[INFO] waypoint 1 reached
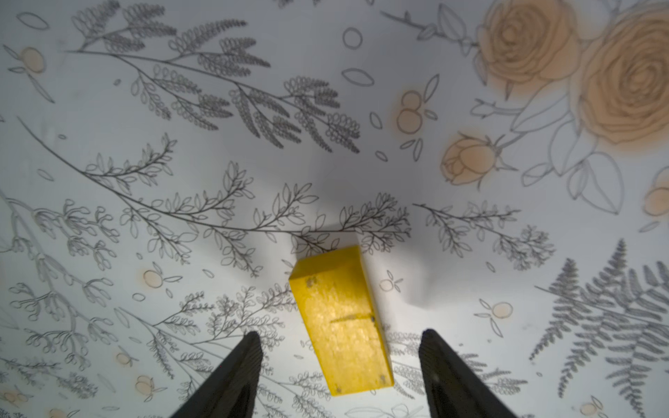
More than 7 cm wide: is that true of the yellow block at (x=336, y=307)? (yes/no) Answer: no
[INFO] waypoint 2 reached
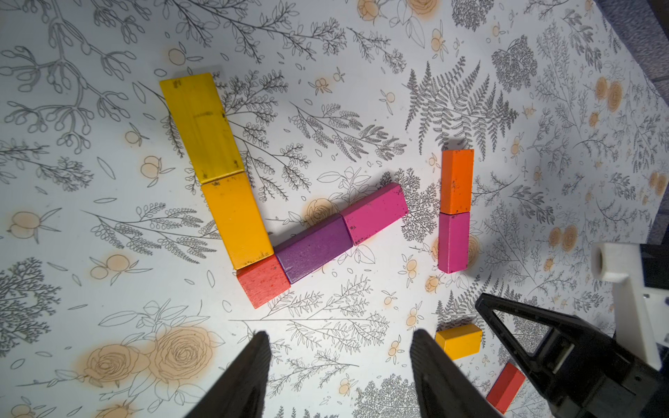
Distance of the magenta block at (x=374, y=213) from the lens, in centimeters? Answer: The camera is 20.5 cm from the magenta block at (x=374, y=213).
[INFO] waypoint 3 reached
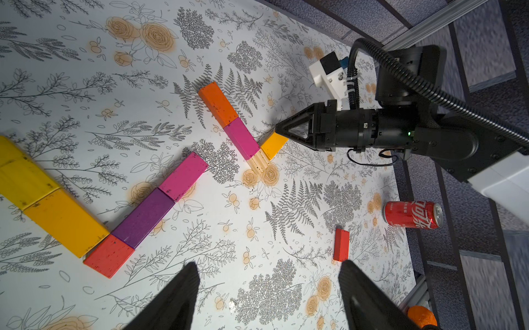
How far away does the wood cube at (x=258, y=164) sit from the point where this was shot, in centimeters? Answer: Estimated at 30.5 cm.
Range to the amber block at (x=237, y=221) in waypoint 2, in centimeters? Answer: Approximately 16.3 cm.
